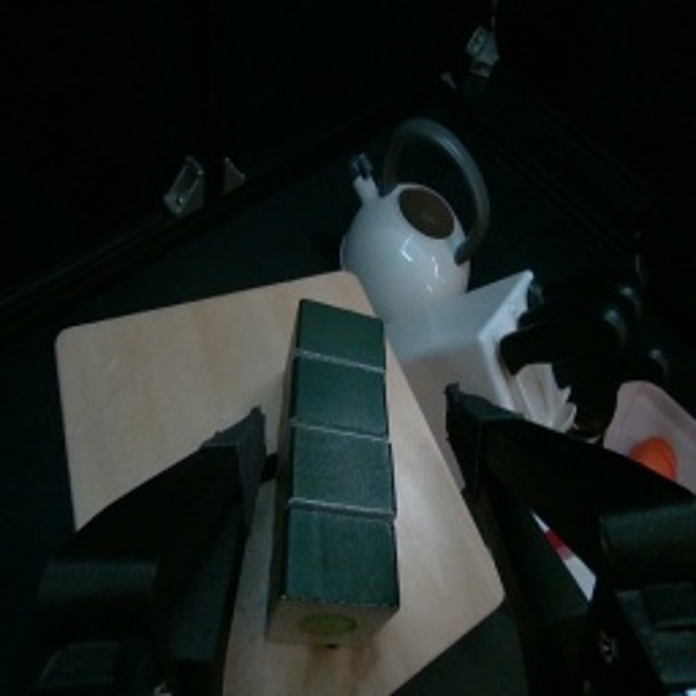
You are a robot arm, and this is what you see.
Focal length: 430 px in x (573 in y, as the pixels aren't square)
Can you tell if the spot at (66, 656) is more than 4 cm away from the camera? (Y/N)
Y
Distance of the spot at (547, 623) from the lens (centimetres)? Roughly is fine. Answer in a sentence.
Its depth is about 10 cm.
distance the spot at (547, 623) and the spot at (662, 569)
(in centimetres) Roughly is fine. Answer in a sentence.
I'd say 4 cm.
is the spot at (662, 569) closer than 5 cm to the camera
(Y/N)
N
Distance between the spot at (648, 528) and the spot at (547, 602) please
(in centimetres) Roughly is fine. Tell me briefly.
Approximately 4 cm.
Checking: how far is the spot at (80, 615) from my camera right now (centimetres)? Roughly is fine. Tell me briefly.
Somewhere near 7 cm.
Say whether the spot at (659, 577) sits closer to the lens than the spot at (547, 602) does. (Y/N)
Y
